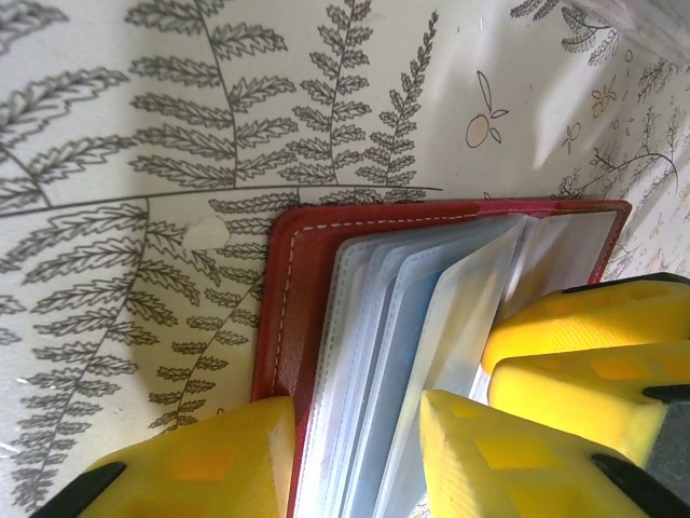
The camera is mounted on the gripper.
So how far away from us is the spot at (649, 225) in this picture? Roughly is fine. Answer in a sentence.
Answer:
The camera sees the spot at (649, 225) at a depth of 23 cm.
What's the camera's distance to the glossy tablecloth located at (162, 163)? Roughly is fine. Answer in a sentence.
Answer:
The camera sees the glossy tablecloth located at (162, 163) at a depth of 6 cm.
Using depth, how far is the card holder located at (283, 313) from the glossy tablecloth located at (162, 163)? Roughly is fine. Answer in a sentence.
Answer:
The straight-line distance between the card holder located at (283, 313) and the glossy tablecloth located at (162, 163) is 3 cm.
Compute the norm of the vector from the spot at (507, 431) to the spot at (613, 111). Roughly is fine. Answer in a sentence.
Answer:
Between the spot at (507, 431) and the spot at (613, 111), the distance is 13 cm.
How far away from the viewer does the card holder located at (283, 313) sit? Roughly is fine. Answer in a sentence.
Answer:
In camera coordinates, the card holder located at (283, 313) has a depth of 8 cm.
